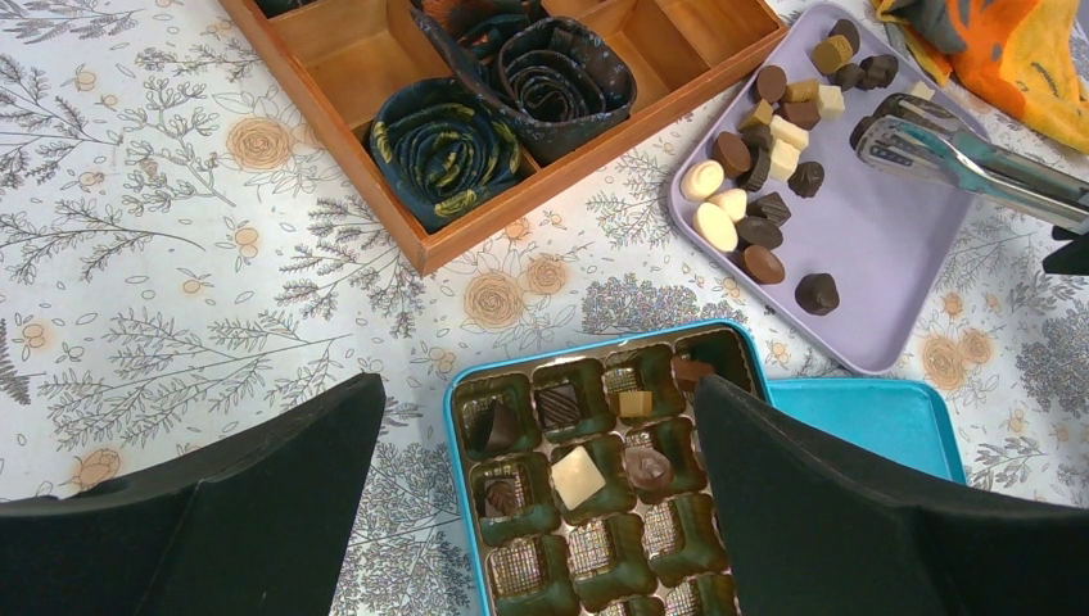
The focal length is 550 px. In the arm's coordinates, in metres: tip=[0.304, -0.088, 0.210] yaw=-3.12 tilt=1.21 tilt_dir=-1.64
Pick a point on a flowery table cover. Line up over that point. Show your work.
Flowery table cover: at (209, 288)
Where the gripper would land: (470, 441)
Offset right in the picture ~ -0.154 m
Offset up in the picture ~ 0.086 m
Picture right, in the arm's axes = (cos(yaw), sin(yaw)) = (cos(-3.12), sin(-3.12)) = (-1.000, -0.022)
Picture up, in the arm's axes = (-sin(yaw), cos(yaw)) = (0.022, -1.000)
Move = offset right * picture right + offset up * picture up = -0.154 * (-1.000, -0.022) + 0.086 * (0.022, -1.000) = (0.156, -0.083) m
Goal = tip + move = (0.304, -0.088) + (0.156, -0.083) = (0.460, -0.171) m
Distance to move = sqrt(0.156**2 + (-0.083)**2) = 0.177 m
Lined up already (within 0.02 m)? 0.177 >= 0.02, so no
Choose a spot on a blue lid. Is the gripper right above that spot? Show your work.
Blue lid: at (886, 413)
Where the gripper would land: (470, 441)
Offset right in the picture ~ 0.311 m
Offset up in the picture ~ 0.029 m
Picture right, in the arm's axes = (cos(yaw), sin(yaw)) = (cos(-3.12), sin(-3.12)) = (-1.000, -0.022)
Picture up, in the arm's axes = (-sin(yaw), cos(yaw)) = (0.022, -1.000)
Move = offset right * picture right + offset up * picture up = 0.311 * (-1.000, -0.022) + 0.029 * (0.022, -1.000) = (-0.310, -0.036) m
Goal = tip + move = (0.304, -0.088) + (-0.310, -0.036) = (-0.006, -0.124) m
Distance to move = sqrt((-0.310)**2 + (-0.036)**2) = 0.312 m
Lined up (within 0.02 m)? 0.312 >= 0.02, so no
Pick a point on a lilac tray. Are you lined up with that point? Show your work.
Lilac tray: at (871, 234)
Where the gripper would land: (470, 441)
Offset right in the picture ~ 0.325 m
Offset up in the picture ~ 0.178 m
Picture right, in the arm's axes = (cos(yaw), sin(yaw)) = (cos(-3.12), sin(-3.12)) = (-1.000, -0.022)
Picture up, in the arm's axes = (-sin(yaw), cos(yaw)) = (0.022, -1.000)
Move = offset right * picture right + offset up * picture up = 0.325 * (-1.000, -0.022) + 0.178 * (0.022, -1.000) = (-0.321, -0.185) m
Goal = tip + move = (0.304, -0.088) + (-0.321, -0.185) = (-0.017, -0.273) m
Distance to move = sqrt((-0.321)**2 + (-0.185)**2) = 0.370 m
Lined up (within 0.02 m)? 0.370 >= 0.02, so no
